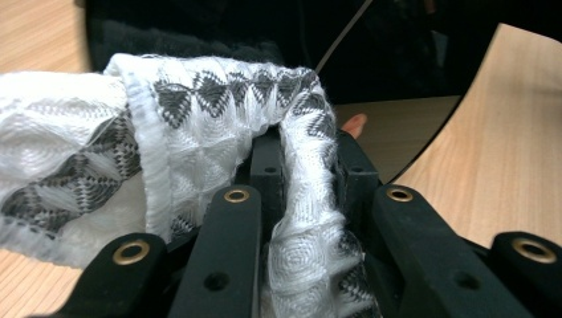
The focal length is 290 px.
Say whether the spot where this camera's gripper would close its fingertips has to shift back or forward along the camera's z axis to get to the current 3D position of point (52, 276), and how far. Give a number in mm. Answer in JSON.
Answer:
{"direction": "forward", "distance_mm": 59}

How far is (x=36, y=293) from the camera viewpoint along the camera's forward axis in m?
0.16

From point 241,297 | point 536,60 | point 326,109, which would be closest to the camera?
point 241,297

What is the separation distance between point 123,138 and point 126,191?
0.02m

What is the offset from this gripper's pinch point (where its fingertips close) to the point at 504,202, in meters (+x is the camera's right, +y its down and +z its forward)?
(0.165, 0.037, 0.109)

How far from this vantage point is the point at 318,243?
78 mm

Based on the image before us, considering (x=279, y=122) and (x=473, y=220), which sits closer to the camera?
(x=279, y=122)

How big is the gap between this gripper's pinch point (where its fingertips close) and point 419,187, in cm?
15.1

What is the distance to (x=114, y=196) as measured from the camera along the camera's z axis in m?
0.08

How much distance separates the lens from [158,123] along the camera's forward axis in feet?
0.25

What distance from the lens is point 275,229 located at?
0.08 meters

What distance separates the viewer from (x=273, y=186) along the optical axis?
8.1cm

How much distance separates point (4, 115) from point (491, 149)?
303 millimetres

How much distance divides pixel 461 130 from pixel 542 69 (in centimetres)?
15.9

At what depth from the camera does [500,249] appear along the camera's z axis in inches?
2.39

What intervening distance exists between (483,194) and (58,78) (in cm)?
26.1

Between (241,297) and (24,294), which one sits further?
(24,294)

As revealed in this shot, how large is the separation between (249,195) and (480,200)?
21.3cm

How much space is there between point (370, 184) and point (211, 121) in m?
0.05

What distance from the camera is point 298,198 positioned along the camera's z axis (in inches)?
3.30

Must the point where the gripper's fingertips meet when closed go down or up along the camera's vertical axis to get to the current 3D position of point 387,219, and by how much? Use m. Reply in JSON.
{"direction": "down", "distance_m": 0.019}

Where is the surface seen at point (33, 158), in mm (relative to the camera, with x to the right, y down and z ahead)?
(-60, 0, 70)

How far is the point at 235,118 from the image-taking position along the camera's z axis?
0.09 metres

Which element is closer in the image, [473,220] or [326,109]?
[326,109]

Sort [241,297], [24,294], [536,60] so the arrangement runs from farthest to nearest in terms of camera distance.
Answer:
1. [536,60]
2. [24,294]
3. [241,297]

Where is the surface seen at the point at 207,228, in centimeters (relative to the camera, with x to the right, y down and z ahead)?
(-1.6, 1.5, 6.3)

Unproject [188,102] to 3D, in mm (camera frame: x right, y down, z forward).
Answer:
(-26, -16, 82)
